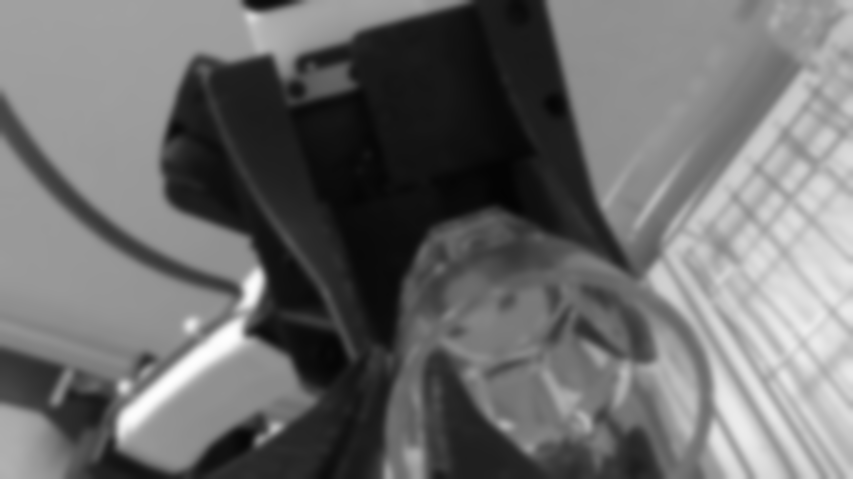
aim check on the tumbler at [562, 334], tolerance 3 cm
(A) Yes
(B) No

B

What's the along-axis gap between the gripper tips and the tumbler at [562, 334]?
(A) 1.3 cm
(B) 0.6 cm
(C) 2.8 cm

C

